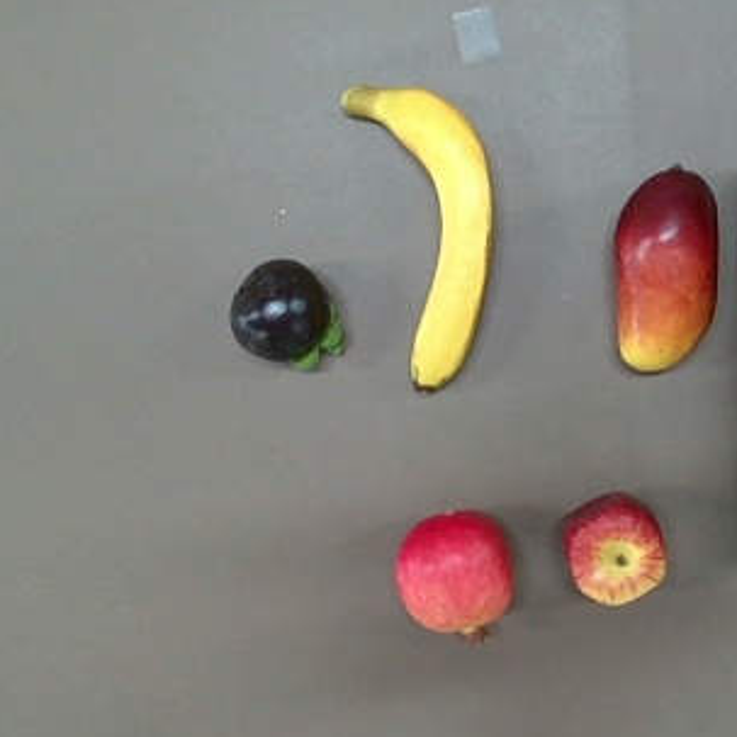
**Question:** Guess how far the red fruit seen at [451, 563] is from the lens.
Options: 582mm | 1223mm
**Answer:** 582mm

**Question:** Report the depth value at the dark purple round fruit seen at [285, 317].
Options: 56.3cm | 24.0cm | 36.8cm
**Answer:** 56.3cm

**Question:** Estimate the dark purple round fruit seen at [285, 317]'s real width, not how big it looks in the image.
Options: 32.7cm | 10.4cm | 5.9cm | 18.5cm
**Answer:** 5.9cm

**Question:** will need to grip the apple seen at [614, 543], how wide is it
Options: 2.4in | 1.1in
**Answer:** 2.4in

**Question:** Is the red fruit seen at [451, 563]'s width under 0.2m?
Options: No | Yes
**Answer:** Yes

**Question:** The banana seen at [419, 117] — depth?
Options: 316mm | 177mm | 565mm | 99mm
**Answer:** 565mm

